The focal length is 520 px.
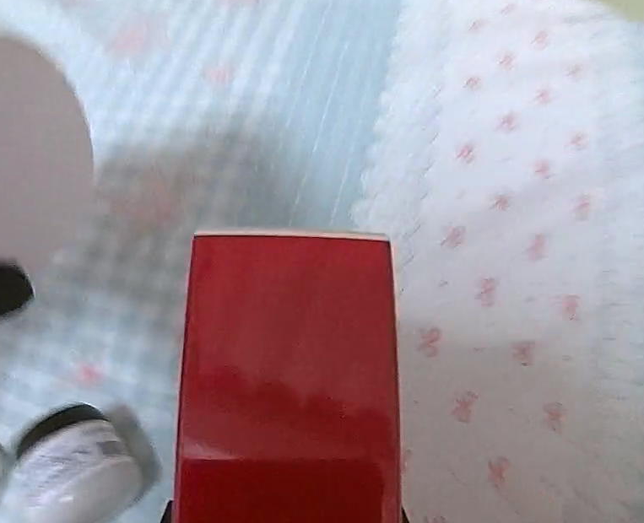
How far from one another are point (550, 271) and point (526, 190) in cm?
5.0

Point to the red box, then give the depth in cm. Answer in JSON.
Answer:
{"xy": [288, 483], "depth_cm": 8.4}

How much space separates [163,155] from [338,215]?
115mm

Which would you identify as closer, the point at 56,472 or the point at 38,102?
the point at 38,102

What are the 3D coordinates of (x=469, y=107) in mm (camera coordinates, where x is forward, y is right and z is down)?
(306, 92, -100)

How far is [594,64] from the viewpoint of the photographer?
12.70 inches

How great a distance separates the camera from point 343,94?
0.315 meters

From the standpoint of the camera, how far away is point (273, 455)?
0.283 feet

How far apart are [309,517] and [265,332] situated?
0.035 meters

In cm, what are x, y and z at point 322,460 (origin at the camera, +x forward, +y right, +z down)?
(8.6, 0.0, 3.5)

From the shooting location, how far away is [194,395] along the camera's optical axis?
9.0cm

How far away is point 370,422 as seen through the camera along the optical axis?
9.0 centimetres

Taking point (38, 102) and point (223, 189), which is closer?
point (38, 102)

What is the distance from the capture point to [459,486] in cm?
21.0

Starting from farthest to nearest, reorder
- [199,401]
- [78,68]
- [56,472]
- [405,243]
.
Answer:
[78,68] > [405,243] > [56,472] > [199,401]

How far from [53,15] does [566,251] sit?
0.447 m

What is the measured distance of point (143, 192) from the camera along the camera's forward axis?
0.959 ft

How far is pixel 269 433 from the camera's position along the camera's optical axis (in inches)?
3.46
